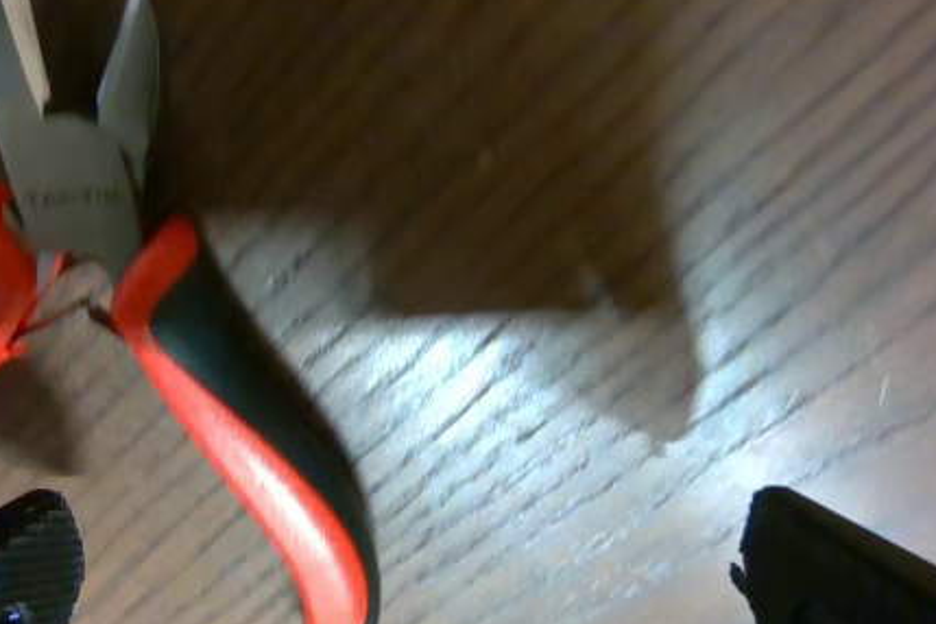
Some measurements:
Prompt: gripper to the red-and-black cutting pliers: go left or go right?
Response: left

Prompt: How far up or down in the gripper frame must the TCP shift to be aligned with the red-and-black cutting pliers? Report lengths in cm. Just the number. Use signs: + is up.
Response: 4.6

